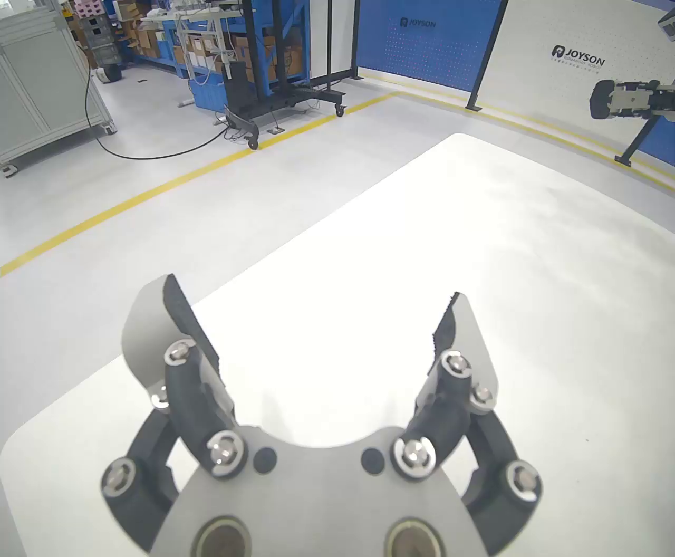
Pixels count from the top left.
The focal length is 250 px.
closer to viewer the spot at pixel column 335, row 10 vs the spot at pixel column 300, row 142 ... The spot at pixel column 300, row 142
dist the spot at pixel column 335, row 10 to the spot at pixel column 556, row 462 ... 3.74 m
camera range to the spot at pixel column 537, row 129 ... 2.28 m
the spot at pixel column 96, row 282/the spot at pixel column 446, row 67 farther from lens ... The spot at pixel column 446, row 67
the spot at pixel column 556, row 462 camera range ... 0.22 m
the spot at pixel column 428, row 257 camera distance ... 0.37 m
